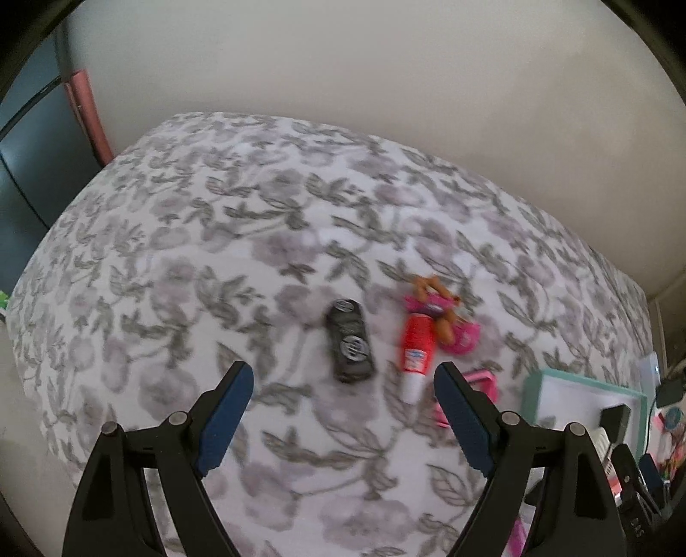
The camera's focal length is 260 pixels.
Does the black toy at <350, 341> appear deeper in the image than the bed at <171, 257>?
No

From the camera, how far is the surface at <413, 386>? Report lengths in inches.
Approximately 7.7 inches.

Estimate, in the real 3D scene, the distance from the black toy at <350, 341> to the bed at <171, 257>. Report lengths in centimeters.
I'd say 22.3 centimeters.

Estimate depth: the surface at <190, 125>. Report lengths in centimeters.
Roughly 43.2 centimeters.

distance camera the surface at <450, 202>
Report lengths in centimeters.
32.0 centimeters or so.

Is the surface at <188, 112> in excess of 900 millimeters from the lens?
No

